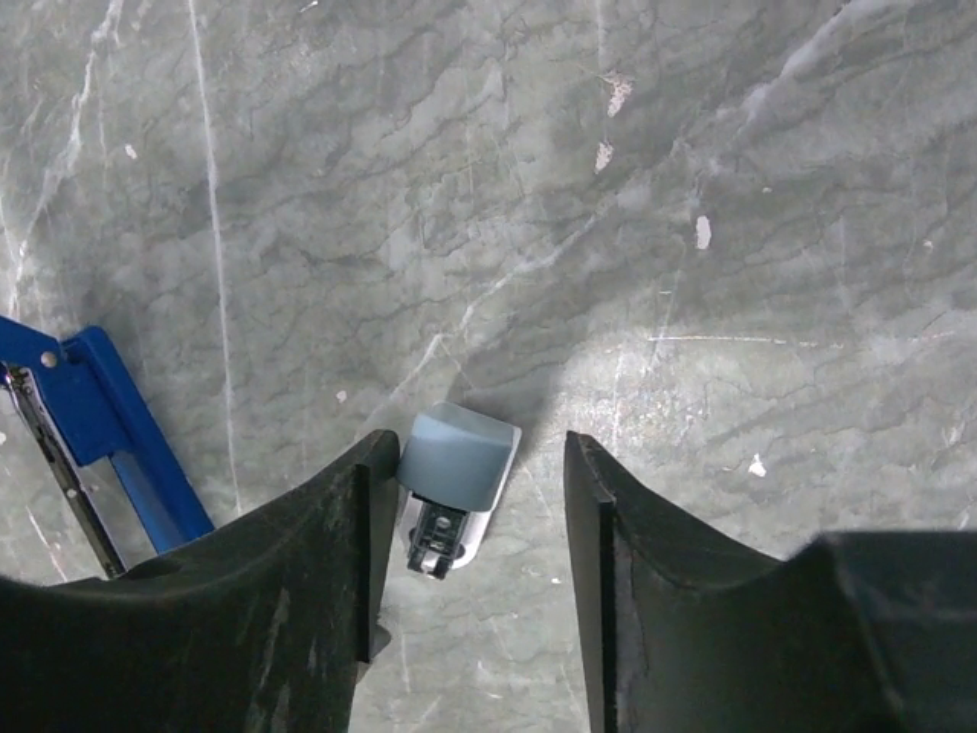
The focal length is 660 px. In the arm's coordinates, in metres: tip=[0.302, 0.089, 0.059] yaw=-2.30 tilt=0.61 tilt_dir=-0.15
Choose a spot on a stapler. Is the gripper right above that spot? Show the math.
Stapler: pixel (113, 408)
Spot straight below the gripper: (553, 366)
Offset right in the picture ≈ -0.178 m
Offset up in the picture ≈ -0.040 m
Picture right, in the arm's axes = (cos(yaw), sin(yaw)) = (cos(-2.30), sin(-2.30)) = (-0.666, -0.746)
Picture up, in the arm's axes = (-sin(yaw), cos(yaw)) = (0.746, -0.666)
Move = offset right × picture right + offset up × picture up = -0.178 × (-0.666, -0.746) + (-0.040) × (0.746, -0.666) = (0.089, 0.159) m
Target = tip + move = (0.302, 0.089) + (0.089, 0.159) = (0.391, 0.248) m
Length of the move = √(0.089² + 0.159²) = 0.182 m
Lined up (within 0.02 m)? 0.182 ≥ 0.02, so no
